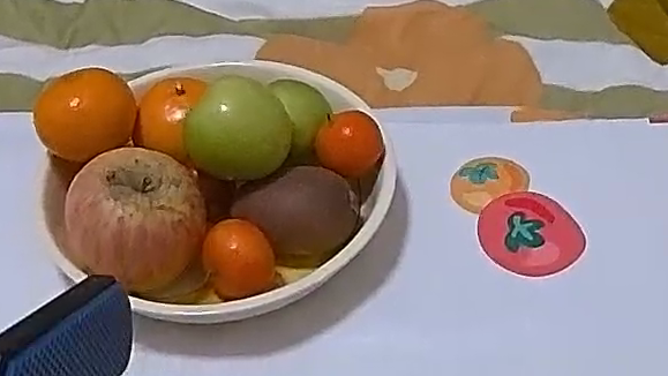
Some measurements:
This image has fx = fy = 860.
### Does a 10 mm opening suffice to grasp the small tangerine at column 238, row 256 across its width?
nope

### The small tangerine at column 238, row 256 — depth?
The small tangerine at column 238, row 256 sits about 40.5 cm away.

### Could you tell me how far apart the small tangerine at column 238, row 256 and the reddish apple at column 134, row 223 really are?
Around 5.3 cm.

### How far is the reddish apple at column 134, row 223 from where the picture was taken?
Maybe 38.6 cm.

